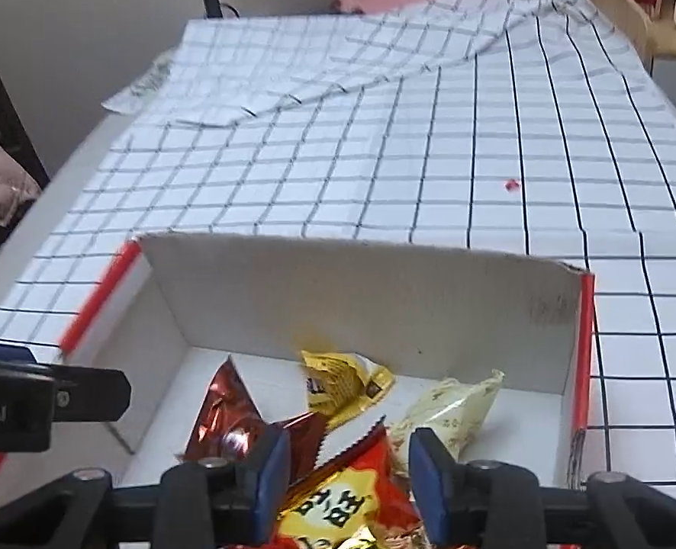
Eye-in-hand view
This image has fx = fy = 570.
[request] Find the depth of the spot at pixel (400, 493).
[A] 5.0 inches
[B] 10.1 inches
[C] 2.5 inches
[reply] [B]
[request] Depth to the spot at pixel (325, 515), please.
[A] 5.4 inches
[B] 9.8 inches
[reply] [B]
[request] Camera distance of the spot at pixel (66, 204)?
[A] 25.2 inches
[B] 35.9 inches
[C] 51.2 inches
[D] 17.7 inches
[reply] [A]
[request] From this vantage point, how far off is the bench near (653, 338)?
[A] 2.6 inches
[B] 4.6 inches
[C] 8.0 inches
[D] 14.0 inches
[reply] [D]
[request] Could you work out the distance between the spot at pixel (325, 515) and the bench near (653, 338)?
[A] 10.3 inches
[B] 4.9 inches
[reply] [A]
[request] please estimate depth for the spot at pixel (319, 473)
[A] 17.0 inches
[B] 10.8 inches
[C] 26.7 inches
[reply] [B]
